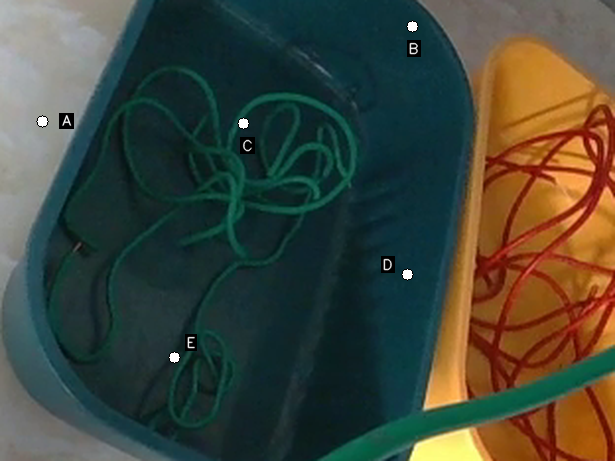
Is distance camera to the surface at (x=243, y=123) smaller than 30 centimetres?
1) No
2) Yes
1
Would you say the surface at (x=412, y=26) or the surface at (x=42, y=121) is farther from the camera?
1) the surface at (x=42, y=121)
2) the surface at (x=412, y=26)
2
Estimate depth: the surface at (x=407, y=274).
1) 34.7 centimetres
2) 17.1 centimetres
1
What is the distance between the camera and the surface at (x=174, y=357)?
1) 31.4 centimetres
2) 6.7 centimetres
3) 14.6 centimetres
1
